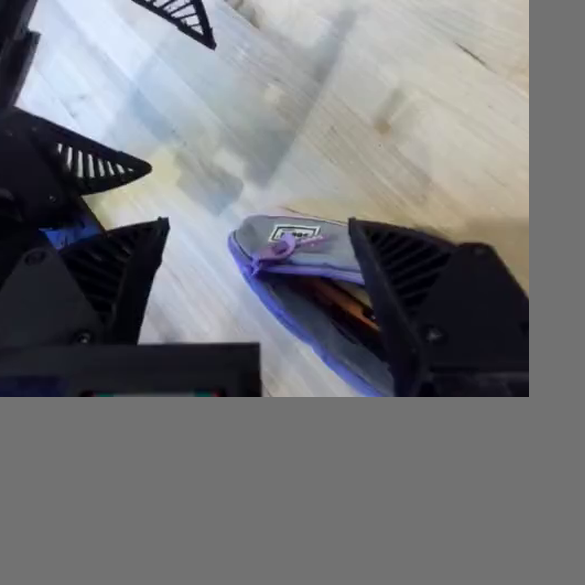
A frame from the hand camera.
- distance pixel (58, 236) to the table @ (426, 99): 44.1 centimeters
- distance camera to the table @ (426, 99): 33.2 centimeters
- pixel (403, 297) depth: 12.9 centimeters
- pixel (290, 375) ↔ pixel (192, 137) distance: 25.5 centimeters
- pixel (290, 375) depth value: 37.6 centimeters
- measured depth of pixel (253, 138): 39.8 centimeters
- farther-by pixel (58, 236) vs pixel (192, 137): 6.8 centimeters
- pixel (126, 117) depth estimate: 46.9 centimeters
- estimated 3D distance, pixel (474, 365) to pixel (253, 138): 32.0 centimeters
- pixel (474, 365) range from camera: 10.1 centimeters
